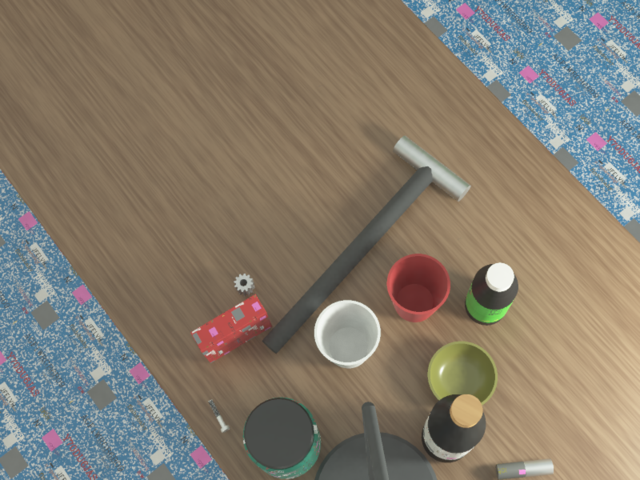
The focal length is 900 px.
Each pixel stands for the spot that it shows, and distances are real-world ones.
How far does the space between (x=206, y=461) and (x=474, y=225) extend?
1040 mm

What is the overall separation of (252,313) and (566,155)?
130.9 cm

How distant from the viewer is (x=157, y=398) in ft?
6.625

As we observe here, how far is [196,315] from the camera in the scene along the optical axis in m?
1.154

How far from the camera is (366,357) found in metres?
1.045

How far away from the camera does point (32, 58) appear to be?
1.287 metres

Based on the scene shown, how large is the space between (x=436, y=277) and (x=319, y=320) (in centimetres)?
15.6

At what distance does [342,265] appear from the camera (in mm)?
1141

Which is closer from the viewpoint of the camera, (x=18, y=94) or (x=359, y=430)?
(x=359, y=430)

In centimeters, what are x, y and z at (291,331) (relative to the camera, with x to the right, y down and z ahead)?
(-3.5, 11.4, 112.0)

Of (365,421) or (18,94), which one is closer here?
(365,421)

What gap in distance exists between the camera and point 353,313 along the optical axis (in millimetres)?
1093

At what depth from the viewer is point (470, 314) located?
1125 mm

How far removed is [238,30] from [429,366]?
55.0cm

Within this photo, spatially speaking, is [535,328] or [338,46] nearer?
[535,328]

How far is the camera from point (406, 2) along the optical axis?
7.613 ft

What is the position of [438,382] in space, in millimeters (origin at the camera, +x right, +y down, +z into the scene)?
(144, 175, 1104)
